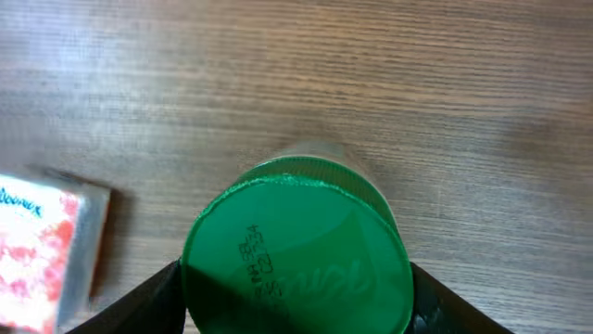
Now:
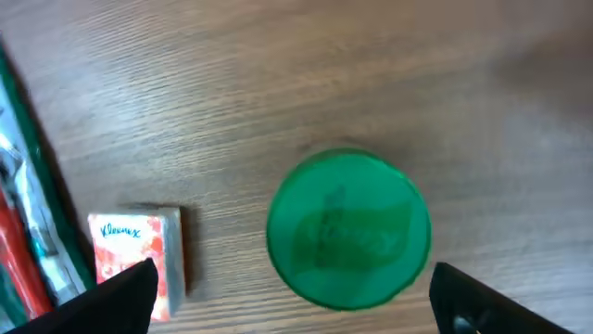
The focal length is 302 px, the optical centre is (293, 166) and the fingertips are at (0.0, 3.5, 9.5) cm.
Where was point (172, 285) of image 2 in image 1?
[71, 286]
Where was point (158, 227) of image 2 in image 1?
[73, 209]
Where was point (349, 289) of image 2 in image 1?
out of view
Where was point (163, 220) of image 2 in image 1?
[83, 201]
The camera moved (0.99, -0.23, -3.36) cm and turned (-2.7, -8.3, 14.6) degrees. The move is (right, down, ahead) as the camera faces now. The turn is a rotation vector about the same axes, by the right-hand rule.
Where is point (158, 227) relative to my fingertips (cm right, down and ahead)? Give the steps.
Match in image 1: (73, 209)
Lens distortion: small
Without the rotation = (73, 209) rotated by (2.7, 8.3, -14.6) degrees = (149, 235)
Disparity in x = 149 - 158 = -9 px, too small to triangulate
Estimated depth ≈ 19.0 cm
Right of the camera = (x - centre x) × depth / focal length = (158 - 293) × 19.0 / 302 = -8.5 cm
Down from the camera = (y - centre y) × depth / focal length = (227 - 166) × 19.0 / 302 = 3.8 cm
From the fingertips = (right, down, depth) - fingertips = (-8.5, 3.8, 19.0) - (0.0, 3.5, 9.5) = (-8.5, 0.3, 9.5) cm
Between the fingers? no
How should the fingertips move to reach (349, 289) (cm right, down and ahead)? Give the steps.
Match in image 1: out of view, so can't triangulate
Estimated depth ≈ 12.0 cm
Right of the camera = (x - centre x) × depth / focal length = (349 - 293) × 12.0 / 302 = 2.2 cm
Down from the camera = (y - centre y) × depth / focal length = (289 - 166) × 12.0 / 302 = 4.9 cm
From the fingertips = (right, down, depth) - fingertips = (2.2, 4.9, 12.0) - (0.0, 3.5, 9.5) = (2.2, 1.4, 2.5) cm
Between the fingers? no
